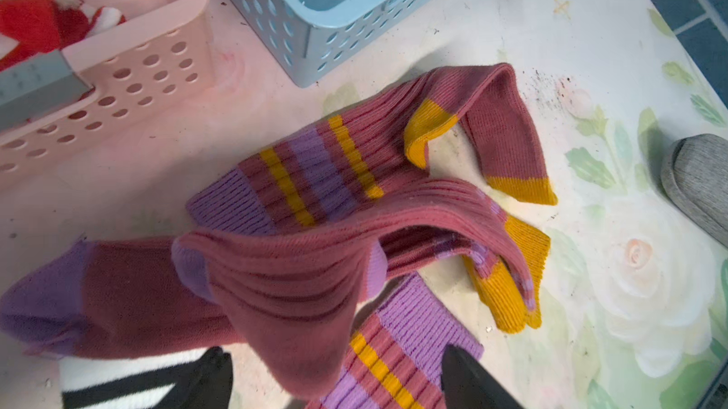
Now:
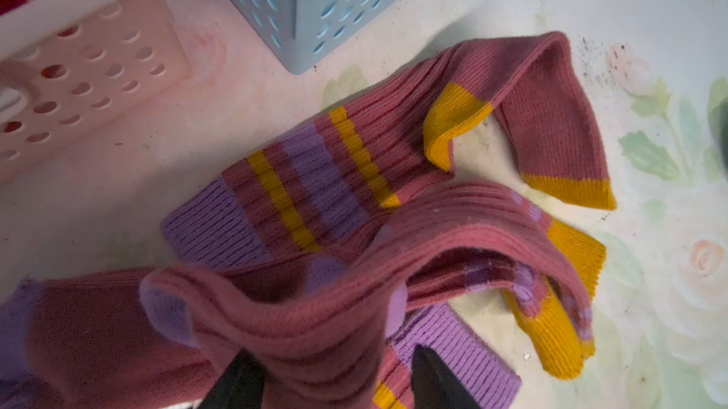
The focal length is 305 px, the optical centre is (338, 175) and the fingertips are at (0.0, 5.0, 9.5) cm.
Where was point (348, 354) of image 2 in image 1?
[331, 278]
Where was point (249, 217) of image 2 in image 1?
[261, 200]
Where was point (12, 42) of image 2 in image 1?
[111, 50]
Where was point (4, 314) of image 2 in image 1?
[63, 264]
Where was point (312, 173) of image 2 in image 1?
[313, 167]
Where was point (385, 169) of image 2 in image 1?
[372, 167]
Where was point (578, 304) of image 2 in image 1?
[521, 277]
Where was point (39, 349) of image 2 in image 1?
[89, 294]
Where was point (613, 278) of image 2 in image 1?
[561, 267]
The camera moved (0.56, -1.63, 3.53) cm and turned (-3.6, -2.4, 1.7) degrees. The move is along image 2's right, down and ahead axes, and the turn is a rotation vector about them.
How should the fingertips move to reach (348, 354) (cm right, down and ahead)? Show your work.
Match in image 1: (331, 278)
Lens distortion: small
With the camera's turn undone = (331, 278) rotated by (3.6, 2.4, -1.7) degrees = (347, 257)
Parallax in y = 257 - 354 = -97 px
Pixels from centre = 257 - 175 = 82 px
Depth = (focal length * move down - pixels from centre * move ahead) / parallax = (305 * (-1.63) - 82 * 3.53) / (-97) = (-497.15 - 289.46) / (-97) = -786.61 / (-97) = 8.1 cm
Right of the camera: about 0.3 cm
Down from the camera: about 4.4 cm
From the fingertips = (right, down, depth) - fingertips = (0.3, 4.4, 8.1) - (0.0, 5.0, 9.5) = (0.3, -0.6, -1.4) cm
Between the fingers? maybe
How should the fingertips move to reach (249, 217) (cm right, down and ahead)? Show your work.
Match in image 1: (261, 200)
Lens distortion: small
With the camera's turn undone = (261, 200) rotated by (3.6, 2.4, -1.7) degrees = (275, 183)
Parallax in y = 183 - 217 = -34 px
Pixels from centre = 183 - 175 = 8 px
Depth = (focal length * move down - pixels from centre * move ahead) / parallax = (305 * (-1.63) - 8 * 3.53) / (-34) = (-497.15 - 28.24) / (-34) = -525.39 / (-34) = 15.5 cm
Right of the camera: about -4.4 cm
Down from the camera: about 2.0 cm
From the fingertips = (right, down, depth) - fingertips = (-4.4, 2.0, 15.5) - (0.0, 5.0, 9.5) = (-4.4, -3.0, 6.0) cm
Between the fingers? no
